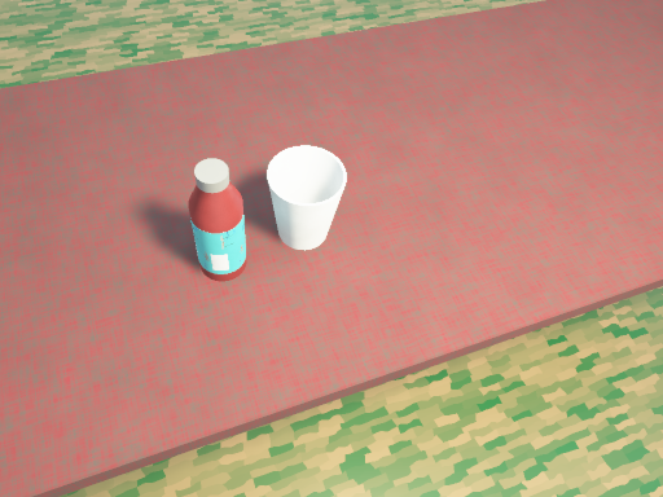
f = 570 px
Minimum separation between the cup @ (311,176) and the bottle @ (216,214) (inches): 1.3 inches
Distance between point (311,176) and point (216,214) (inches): 5.7 inches
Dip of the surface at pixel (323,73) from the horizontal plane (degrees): 0 degrees
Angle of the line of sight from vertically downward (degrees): 34 degrees
